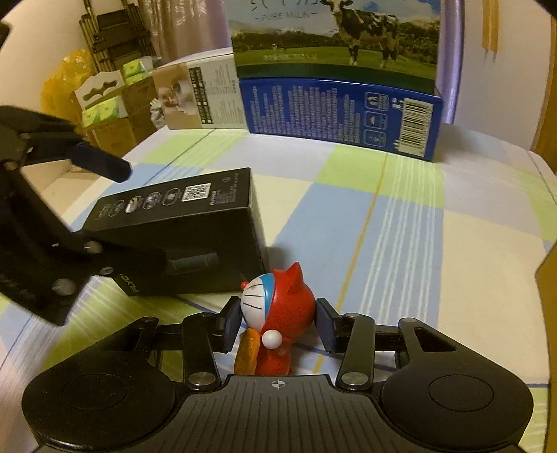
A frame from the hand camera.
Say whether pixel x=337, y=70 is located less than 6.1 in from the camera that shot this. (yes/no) No.
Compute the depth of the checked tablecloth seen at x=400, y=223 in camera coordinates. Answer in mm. 227
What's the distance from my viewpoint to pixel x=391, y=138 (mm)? 298
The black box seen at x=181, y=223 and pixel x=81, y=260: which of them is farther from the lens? black box seen at x=181, y=223
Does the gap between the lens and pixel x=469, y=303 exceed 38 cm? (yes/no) No.
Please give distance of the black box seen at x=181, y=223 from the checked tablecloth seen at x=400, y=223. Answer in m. 0.19
